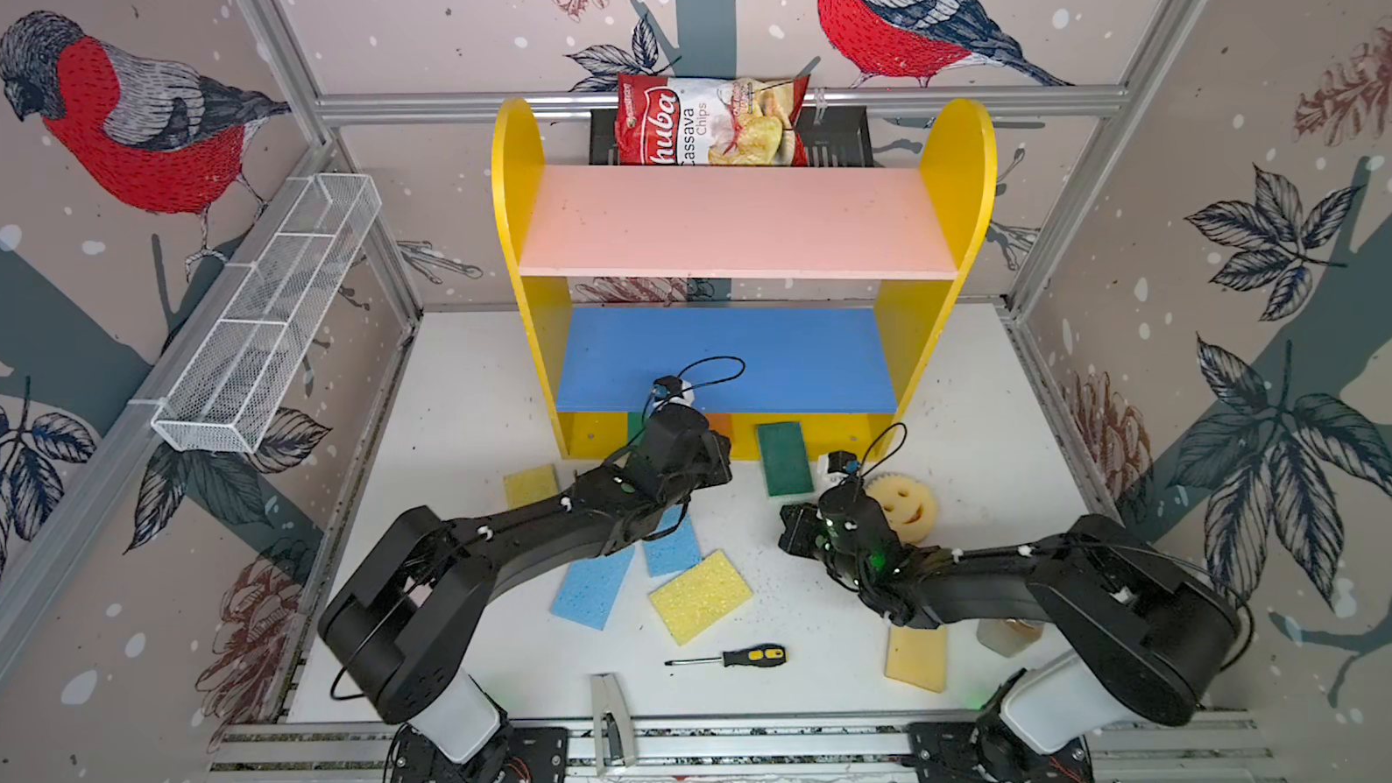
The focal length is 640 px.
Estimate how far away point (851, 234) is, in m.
0.760
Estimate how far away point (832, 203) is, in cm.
78.2
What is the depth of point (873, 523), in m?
0.708
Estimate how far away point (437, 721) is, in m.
0.551
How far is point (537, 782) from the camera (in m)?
0.730
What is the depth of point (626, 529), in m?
0.645
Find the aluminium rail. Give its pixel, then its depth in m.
(613, 758), 0.738 m
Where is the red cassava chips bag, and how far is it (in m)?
(661, 122), 0.884 m
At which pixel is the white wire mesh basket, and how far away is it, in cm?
(223, 393), 71.3 cm
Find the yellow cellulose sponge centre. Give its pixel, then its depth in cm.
(697, 597), 86.1 cm
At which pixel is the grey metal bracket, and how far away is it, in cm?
(607, 695), 77.7 cm
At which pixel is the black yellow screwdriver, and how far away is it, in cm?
(758, 652), 81.0 cm
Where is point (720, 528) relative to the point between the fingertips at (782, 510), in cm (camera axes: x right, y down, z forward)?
-9.0, 3.0, 1.3
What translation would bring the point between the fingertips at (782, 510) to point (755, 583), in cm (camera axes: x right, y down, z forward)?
-4.4, 9.3, -4.1
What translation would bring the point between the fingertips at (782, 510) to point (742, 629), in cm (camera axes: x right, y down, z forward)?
-6.6, 14.1, -7.7
